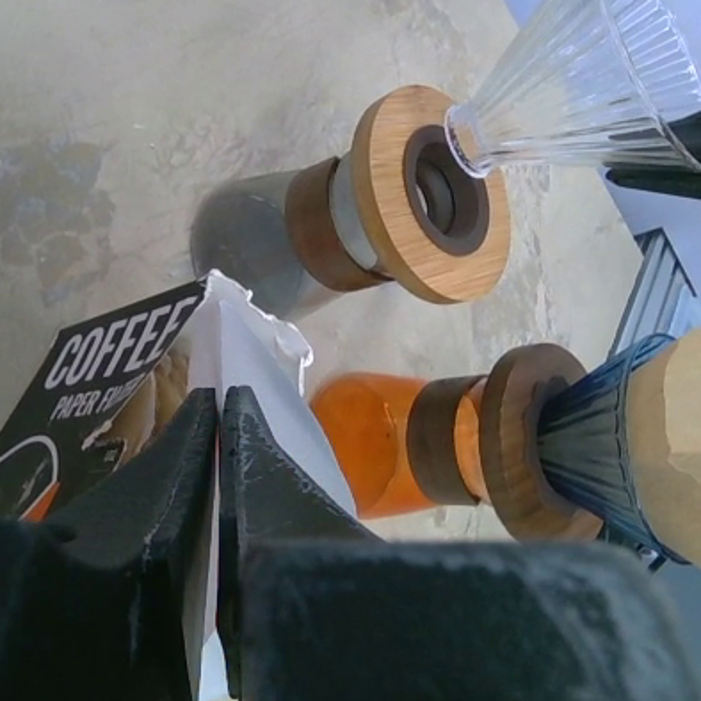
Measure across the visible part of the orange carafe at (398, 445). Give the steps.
Real size ≈ 7.6 cm
Edges: (396, 376), (400, 513)
Apparent size = √((400 - 396)² + (513 - 376)²) = 137 px
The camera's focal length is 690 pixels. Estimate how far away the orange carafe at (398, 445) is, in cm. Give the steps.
Distance from the camera = focal length · real size / apparent size = 690 · 7.6 / 137 = 38.3 cm
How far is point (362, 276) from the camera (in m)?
0.330
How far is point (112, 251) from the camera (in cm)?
36.3
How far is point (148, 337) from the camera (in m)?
0.245
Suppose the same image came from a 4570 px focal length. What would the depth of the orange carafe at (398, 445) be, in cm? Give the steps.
Distance from the camera = focal length · real size / apparent size = 4570 · 7.6 / 137 = 253.5 cm
